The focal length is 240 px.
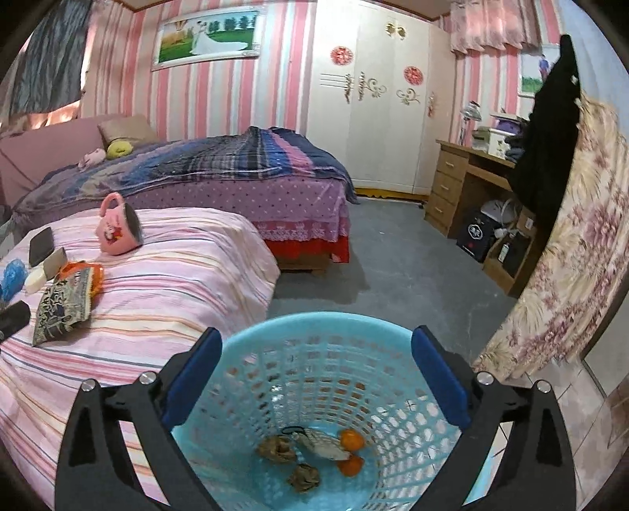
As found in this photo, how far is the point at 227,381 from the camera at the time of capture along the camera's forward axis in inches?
7.41

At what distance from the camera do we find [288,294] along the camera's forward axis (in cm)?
101.7

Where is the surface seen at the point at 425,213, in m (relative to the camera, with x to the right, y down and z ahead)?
(0.994, -0.403, 1.996)

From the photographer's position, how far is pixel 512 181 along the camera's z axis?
91.5 cm

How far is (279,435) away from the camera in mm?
281

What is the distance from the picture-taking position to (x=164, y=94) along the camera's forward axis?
194.5 centimetres

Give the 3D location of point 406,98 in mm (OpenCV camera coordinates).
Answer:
(911, -1588, 1897)

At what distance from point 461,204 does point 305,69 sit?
2.174 m

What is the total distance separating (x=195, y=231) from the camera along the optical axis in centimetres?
36.7

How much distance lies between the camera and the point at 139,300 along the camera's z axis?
222 mm

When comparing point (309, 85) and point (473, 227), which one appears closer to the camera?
point (473, 227)

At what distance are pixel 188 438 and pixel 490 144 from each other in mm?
2262

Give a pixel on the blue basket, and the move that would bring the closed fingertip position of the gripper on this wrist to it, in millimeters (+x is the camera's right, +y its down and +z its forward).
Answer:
(275,334), offset (-38, 35, 90)

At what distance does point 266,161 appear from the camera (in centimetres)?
89.5

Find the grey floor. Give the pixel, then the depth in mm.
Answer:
(393, 275), 1214 mm

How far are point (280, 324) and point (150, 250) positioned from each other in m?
0.251

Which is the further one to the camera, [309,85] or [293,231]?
[309,85]

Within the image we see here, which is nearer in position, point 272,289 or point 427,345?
point 427,345

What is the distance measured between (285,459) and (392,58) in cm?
274.6
